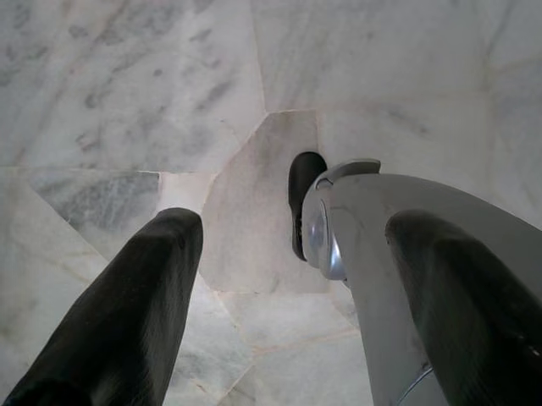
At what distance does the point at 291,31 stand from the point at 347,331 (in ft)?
1.831

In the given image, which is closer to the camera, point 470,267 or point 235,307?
point 470,267

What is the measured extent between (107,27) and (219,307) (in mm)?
534

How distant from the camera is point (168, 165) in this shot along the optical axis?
0.621m

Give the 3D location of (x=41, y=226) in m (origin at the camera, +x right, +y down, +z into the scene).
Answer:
(-0.433, 0.049, 0.635)

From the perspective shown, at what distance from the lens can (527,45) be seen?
0.602 m

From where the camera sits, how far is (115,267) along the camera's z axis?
0.218ft

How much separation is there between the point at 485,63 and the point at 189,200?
579mm

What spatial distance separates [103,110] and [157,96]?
0.098 m

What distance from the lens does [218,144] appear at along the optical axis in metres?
0.615

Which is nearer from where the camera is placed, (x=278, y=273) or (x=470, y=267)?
(x=470, y=267)

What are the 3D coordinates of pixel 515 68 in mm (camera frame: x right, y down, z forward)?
(422, -232, 606)

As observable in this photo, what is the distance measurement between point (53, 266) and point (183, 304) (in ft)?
2.279

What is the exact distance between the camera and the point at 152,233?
0.078m

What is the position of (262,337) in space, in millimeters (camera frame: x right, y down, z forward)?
(-25, 266, 663)

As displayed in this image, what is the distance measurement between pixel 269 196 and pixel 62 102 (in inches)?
15.77

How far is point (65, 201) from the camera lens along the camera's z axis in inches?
24.74

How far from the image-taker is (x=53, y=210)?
2.069 feet

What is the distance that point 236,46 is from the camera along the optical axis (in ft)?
1.946

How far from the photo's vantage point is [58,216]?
2.076ft

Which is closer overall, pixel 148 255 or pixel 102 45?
pixel 148 255
